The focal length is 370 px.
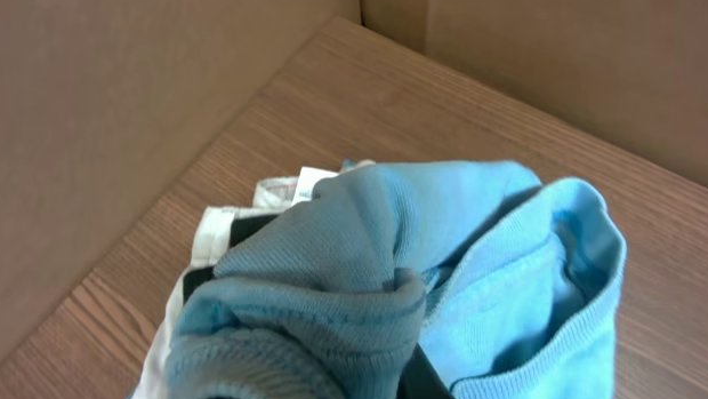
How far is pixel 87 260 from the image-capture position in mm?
338

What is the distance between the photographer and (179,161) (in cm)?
37.2

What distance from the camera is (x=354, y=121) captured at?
1.275 feet

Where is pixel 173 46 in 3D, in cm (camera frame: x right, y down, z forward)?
(-14.7, -12.4, 30.1)

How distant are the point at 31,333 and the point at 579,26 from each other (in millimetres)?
528

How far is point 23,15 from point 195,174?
0.607 feet

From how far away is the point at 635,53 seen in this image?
27.9 centimetres

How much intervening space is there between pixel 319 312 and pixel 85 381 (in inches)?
13.40

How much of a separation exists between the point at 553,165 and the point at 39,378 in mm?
489

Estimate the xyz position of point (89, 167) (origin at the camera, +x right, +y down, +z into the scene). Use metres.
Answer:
(-0.210, -0.025, 0.295)

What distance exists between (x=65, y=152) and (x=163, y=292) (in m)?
0.137

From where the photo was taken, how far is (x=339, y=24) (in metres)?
0.449

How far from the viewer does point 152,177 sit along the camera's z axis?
1.161 feet

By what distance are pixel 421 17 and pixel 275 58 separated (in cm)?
16.3

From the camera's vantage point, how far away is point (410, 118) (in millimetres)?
385

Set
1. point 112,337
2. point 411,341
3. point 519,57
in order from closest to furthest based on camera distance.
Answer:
point 411,341, point 112,337, point 519,57

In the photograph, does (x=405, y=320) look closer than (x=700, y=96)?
Yes

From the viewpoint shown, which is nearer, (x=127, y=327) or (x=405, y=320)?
(x=405, y=320)

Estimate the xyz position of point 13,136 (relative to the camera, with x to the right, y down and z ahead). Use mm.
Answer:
(-221, -41, 241)

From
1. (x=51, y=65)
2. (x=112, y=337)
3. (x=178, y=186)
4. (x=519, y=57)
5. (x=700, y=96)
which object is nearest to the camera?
(x=51, y=65)

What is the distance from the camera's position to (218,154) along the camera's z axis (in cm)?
38.5

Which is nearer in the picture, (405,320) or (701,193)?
(405,320)

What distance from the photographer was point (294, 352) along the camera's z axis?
0.072 m
